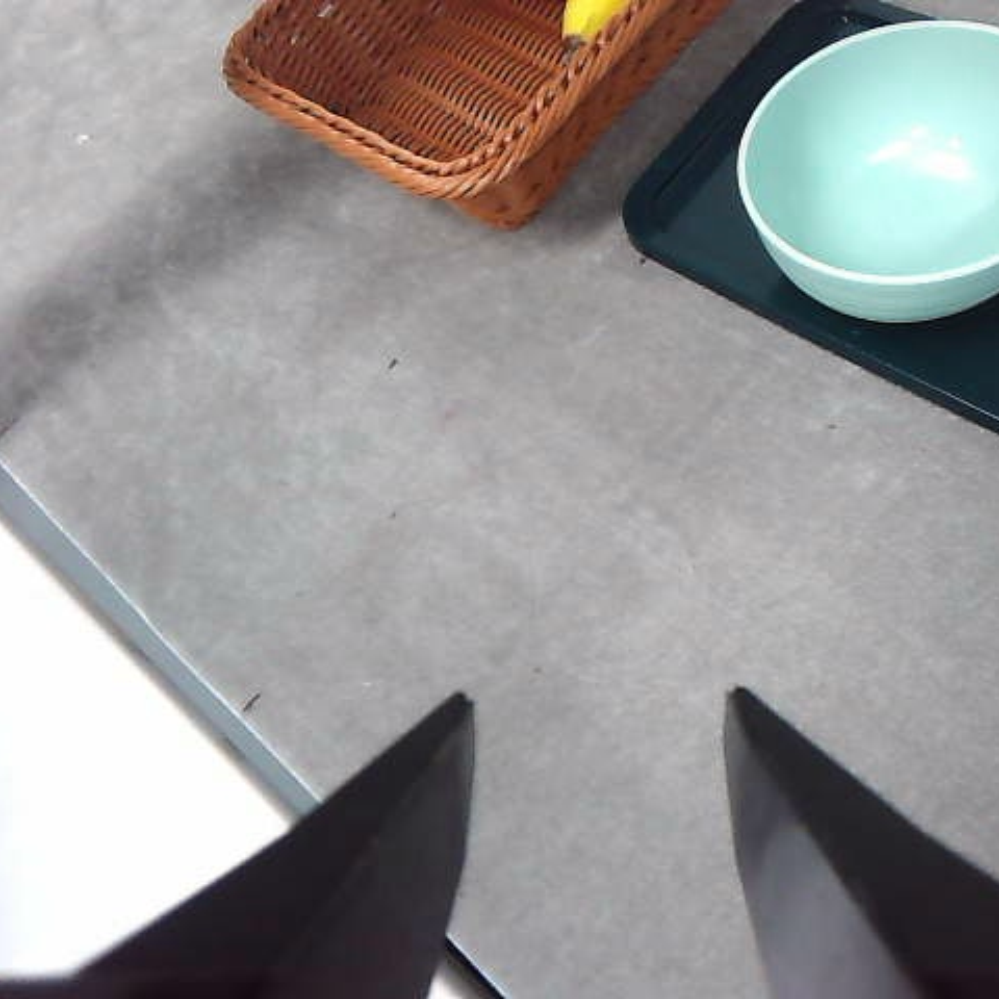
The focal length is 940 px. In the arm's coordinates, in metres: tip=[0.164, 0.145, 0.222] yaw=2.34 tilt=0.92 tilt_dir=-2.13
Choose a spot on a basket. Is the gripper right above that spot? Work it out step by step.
Basket: pixel (456, 98)
Going straight down, the gripper lands at: (787, 901)
Offset right in the image ≈ -0.127 m
Offset up in the image ≈ 0.378 m
Image right, in the arm's axes = (cos(yaw), sin(yaw)) = (cos(2.34), sin(2.34)) = (-0.696, 0.718)
Image up, in the arm's axes = (-sin(yaw), cos(yaw)) = (-0.718, -0.696)
Move = offset right * image right + offset up * image up = -0.127 * (-0.696, 0.718) + 0.378 * (-0.718, -0.696) = (-0.183, -0.354) m
New position = tip + move = (0.164, 0.145) + (-0.183, -0.354) = (-0.019, -0.209) m
Distance to move = sqrt((-0.183)^2 + (-0.354)^2) = 0.399 m
Lined up (within 0.02 m)? 0.399 >= 0.02, so no
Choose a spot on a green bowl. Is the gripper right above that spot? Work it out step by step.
Green bowl: pixel (918, 161)
Going straight down, the gripper lands at: (787, 901)
Offset right in the image ≈ 0.082 m
Offset up in the image ≈ 0.273 m
Image right, in the arm's axes = (cos(yaw), sin(yaw)) = (cos(2.34), sin(2.34)) = (-0.696, 0.718)
Image up, in the arm's axes = (-sin(yaw), cos(yaw)) = (-0.718, -0.696)
Move = offset right * image right + offset up * image up = 0.082 * (-0.696, 0.718) + 0.273 * (-0.718, -0.696) = (-0.253, -0.131) m
New position = tip + move = (0.164, 0.145) + (-0.253, -0.131) = (-0.089, 0.014) m
Distance to move = sqrt((-0.253)^2 + (-0.131)^2) = 0.285 m
Lined up (within 0.02 m)? 0.285 >= 0.02, so no
